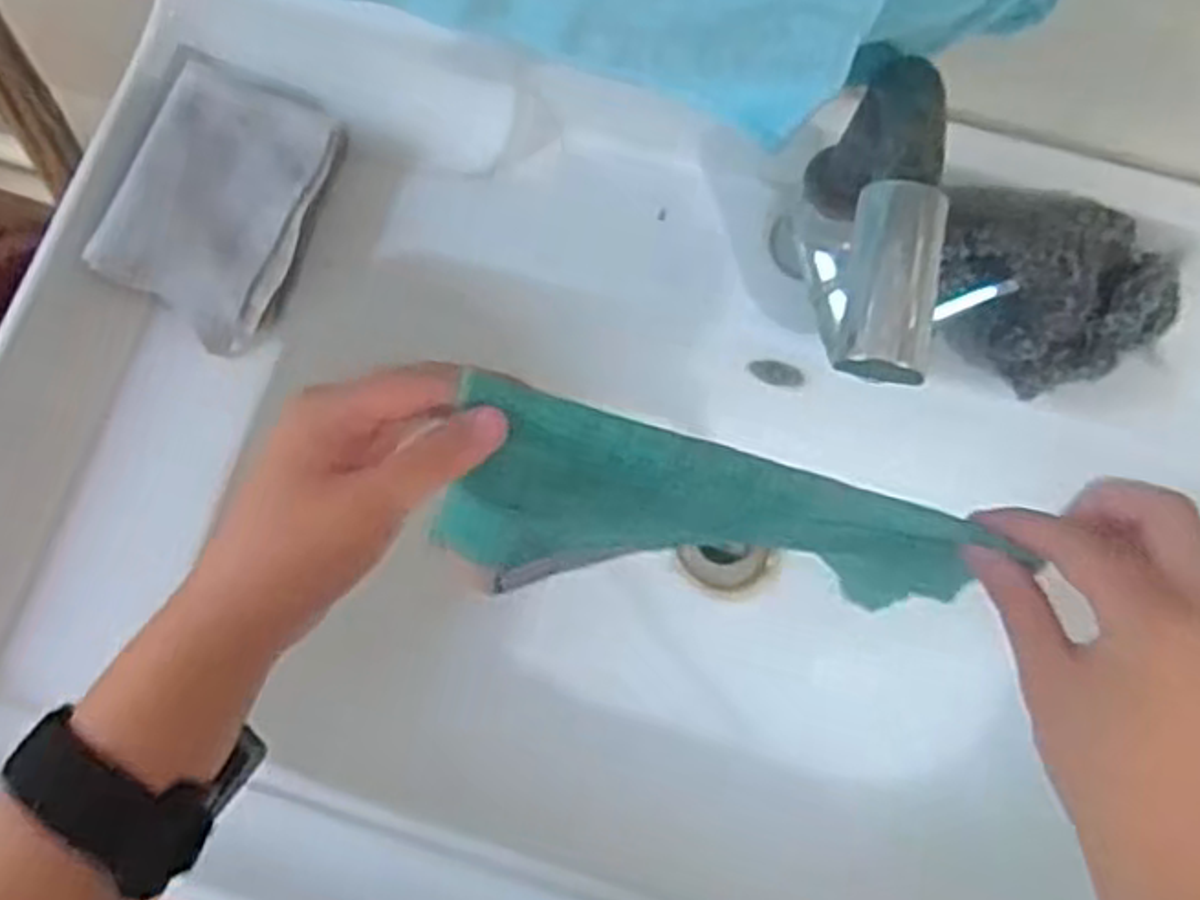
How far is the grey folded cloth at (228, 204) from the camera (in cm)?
62.9
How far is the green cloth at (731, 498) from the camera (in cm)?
45.7
